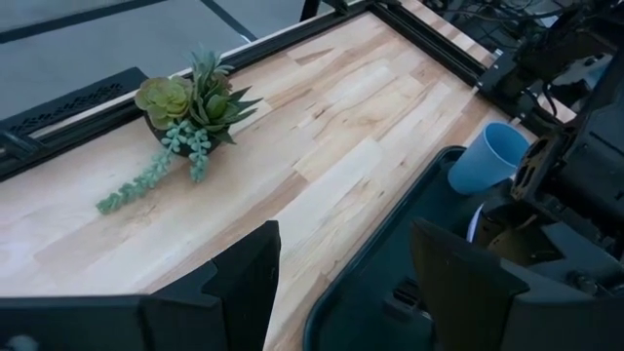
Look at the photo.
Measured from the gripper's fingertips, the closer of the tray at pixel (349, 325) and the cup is the tray.
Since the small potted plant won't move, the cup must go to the left in the image to meet it.
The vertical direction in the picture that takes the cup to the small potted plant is up.
